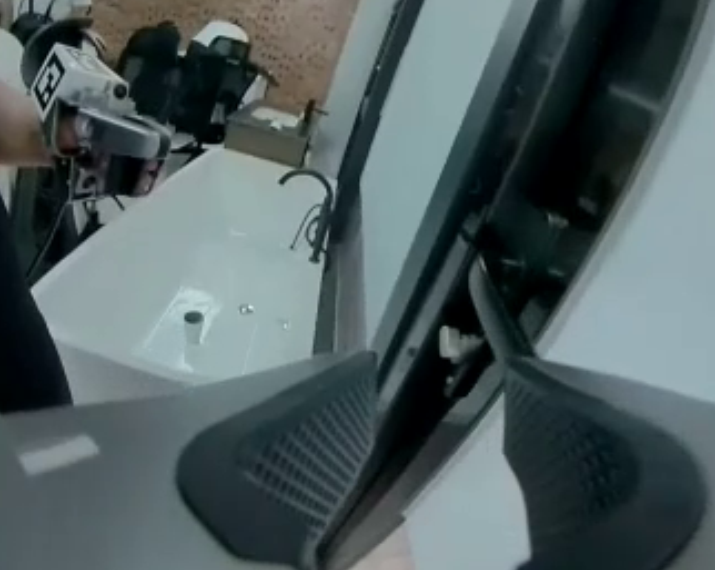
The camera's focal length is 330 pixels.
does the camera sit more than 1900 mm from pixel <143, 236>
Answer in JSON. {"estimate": false}
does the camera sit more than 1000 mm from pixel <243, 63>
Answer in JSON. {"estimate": true}
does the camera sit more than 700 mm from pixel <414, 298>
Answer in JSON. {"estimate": false}
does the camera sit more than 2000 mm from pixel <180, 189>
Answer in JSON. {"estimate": false}
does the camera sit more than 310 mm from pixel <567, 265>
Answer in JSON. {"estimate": false}
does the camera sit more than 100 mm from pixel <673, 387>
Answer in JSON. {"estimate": true}
